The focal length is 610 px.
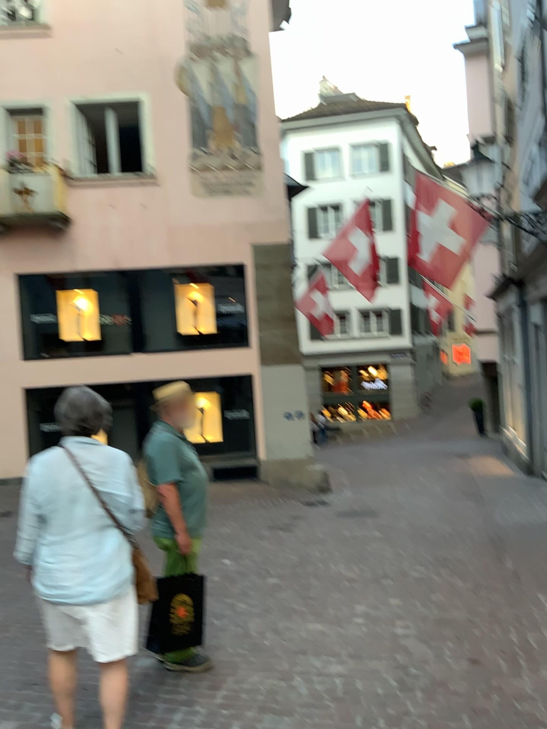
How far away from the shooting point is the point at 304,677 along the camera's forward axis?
141 inches

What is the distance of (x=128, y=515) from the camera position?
2.69m

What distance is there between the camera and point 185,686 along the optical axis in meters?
3.48

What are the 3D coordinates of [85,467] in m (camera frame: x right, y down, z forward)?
(-0.81, 0.48, 2.62)

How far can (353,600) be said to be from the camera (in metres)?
4.92

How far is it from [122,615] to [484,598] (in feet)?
11.0

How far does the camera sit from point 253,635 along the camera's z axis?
4.28 m

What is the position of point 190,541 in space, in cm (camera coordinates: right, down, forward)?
(-50, 112, 370)

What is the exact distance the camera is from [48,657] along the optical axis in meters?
2.81

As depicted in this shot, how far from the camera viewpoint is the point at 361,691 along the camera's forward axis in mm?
3391

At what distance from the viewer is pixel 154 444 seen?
375cm

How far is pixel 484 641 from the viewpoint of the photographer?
411 cm

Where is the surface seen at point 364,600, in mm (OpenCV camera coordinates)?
(748, 1978, 4918)

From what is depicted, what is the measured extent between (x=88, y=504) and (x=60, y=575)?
1.05ft
